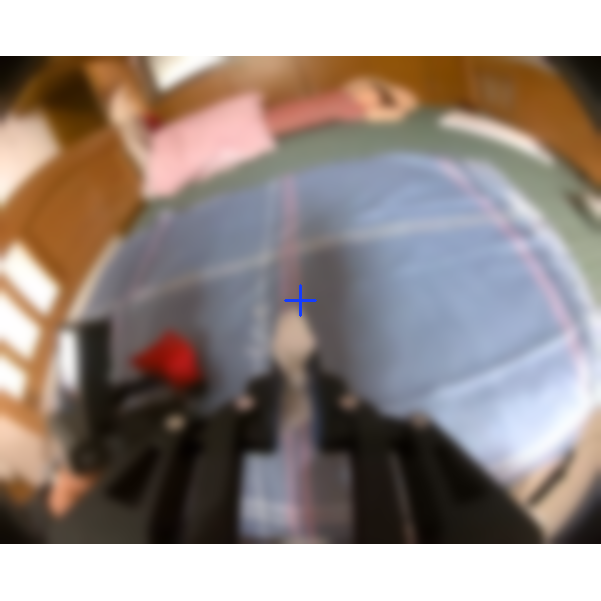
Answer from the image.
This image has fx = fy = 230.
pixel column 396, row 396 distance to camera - 0.17 m
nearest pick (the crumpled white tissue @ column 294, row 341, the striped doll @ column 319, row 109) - the crumpled white tissue
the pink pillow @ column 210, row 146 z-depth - 0.63 m
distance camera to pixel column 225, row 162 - 0.64 m
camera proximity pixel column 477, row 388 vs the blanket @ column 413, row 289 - pixel column 477, row 388
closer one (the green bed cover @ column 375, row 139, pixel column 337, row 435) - pixel column 337, row 435
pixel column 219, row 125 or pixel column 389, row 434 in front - pixel column 389, row 434
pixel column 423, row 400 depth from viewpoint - 0.16 m
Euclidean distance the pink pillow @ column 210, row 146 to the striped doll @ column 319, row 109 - 0.46 m
